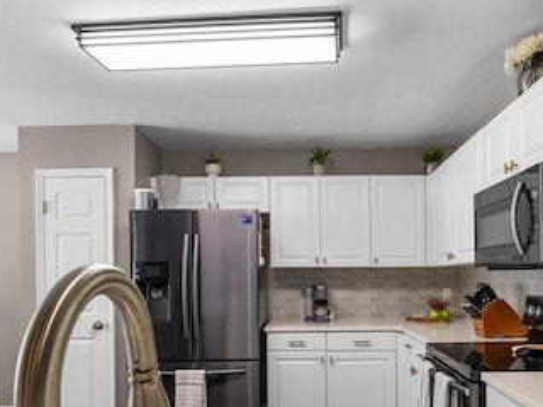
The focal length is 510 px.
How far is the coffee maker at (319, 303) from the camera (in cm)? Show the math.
Opposite edges: (318, 283), (318, 322)
True size ≈ 32.2 cm
Apparent size = 322 − 283 = 39 px
Depth = focal length × true size ÷ apparent size = 510 × 32.2 ÷ 39 = 421.1 cm
